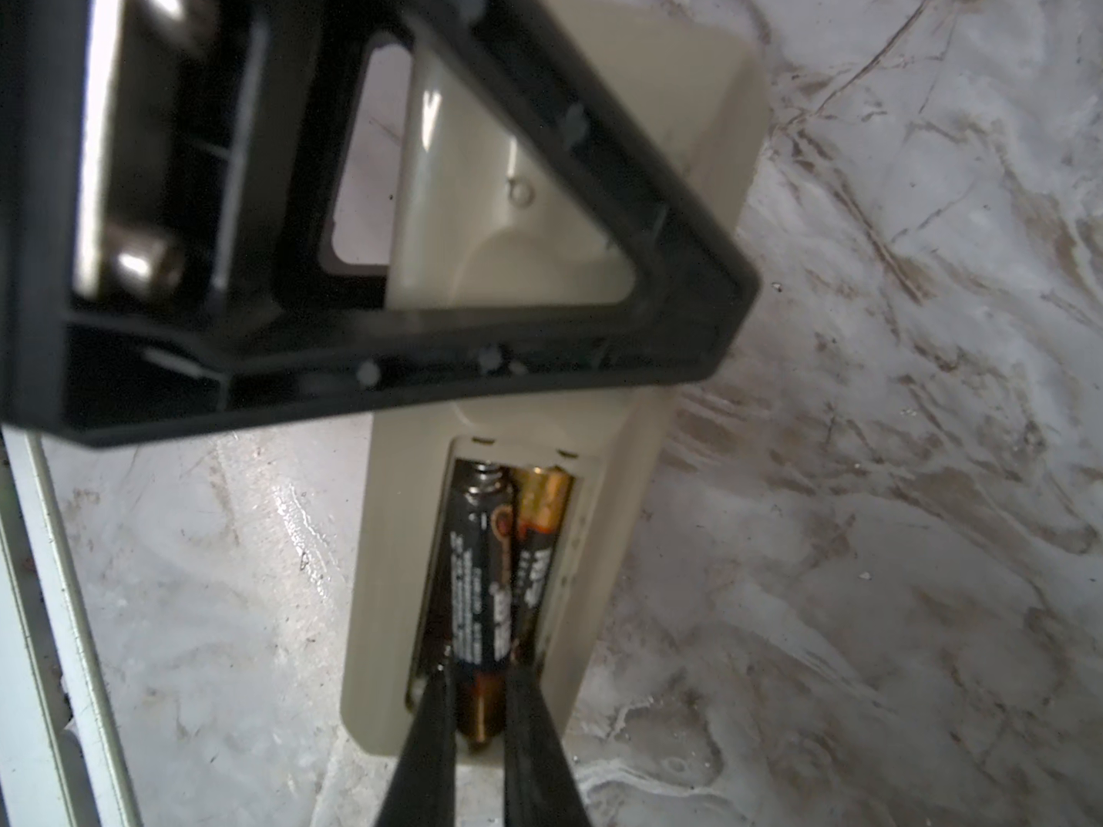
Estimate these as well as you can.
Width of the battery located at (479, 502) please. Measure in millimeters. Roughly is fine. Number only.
10
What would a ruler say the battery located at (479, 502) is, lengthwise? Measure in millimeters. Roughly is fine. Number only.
49
